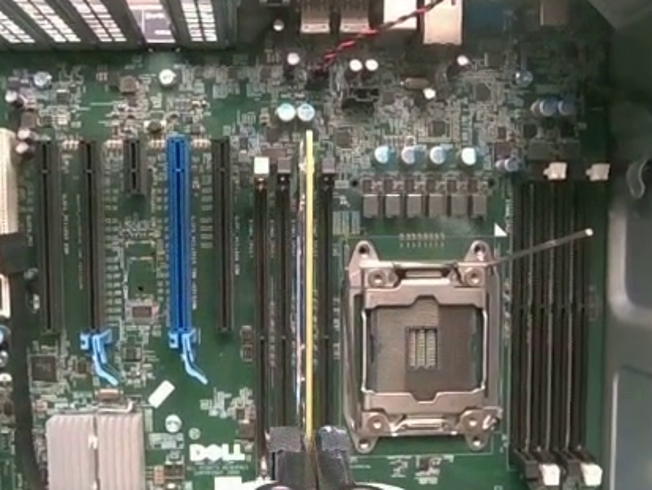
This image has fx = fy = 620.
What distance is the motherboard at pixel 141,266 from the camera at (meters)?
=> roughly 0.291 m
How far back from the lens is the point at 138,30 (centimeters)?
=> roughly 26.2 cm
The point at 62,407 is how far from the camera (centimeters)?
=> roughly 28.8 cm
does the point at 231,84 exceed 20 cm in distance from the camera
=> yes
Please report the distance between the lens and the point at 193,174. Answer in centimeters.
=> roughly 29.3 cm
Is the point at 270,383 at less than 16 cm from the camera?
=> no
